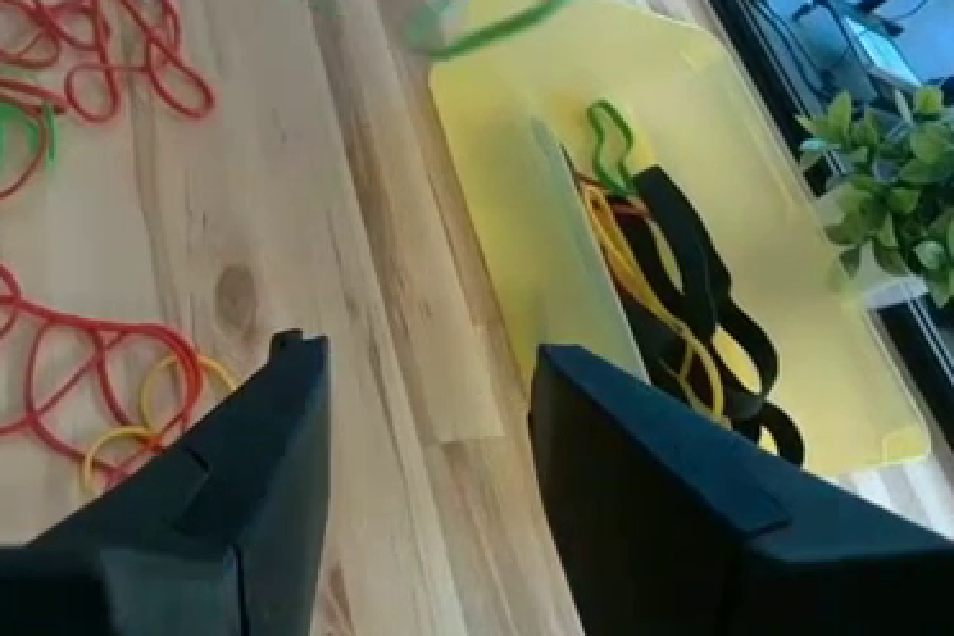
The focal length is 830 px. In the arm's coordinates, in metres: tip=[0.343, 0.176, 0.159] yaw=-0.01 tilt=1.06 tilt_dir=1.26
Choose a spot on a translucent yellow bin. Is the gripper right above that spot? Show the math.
Translucent yellow bin: at (611, 52)
Spot straight below the gripper: (117, 603)
Error right in the image ≈ 0.222 m
Error up in the image ≈ 0.307 m
Image right, in the arm's axes = (cos(yaw), sin(yaw)) = (cos(-0.01), sin(-0.01)) = (1.000, -0.010)
Image up, in the arm's axes = (-sin(yaw), cos(yaw)) = (0.010, 1.000)
Move = error right × image right + error up × image up = 0.222 × (1.000, -0.010) + 0.307 × (0.010, 1.000) = (0.225, 0.305) m
Goal = tip + move = (0.343, 0.176) + (0.225, 0.305) = (0.568, 0.481) m
Distance to move = √(0.225² + 0.305²) = 0.379 m
Lined up (within 0.02 m)? 0.379 ≥ 0.02, so no
